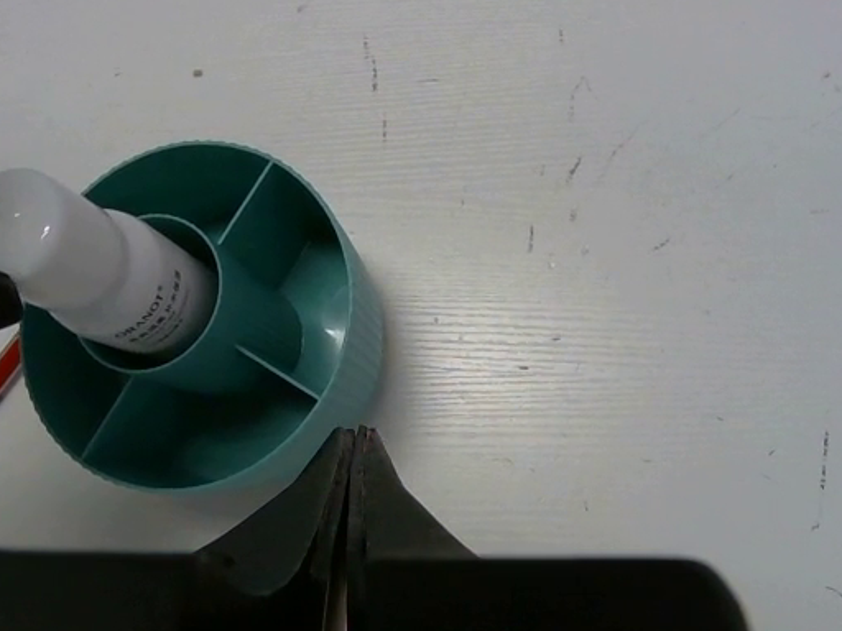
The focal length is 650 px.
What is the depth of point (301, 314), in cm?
32.8
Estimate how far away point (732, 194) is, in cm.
32.2
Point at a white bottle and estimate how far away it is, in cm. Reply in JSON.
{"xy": [89, 263], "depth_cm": 18.8}
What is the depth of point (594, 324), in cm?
32.4
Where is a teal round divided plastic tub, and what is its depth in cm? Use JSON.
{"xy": [235, 413], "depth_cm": 31.1}
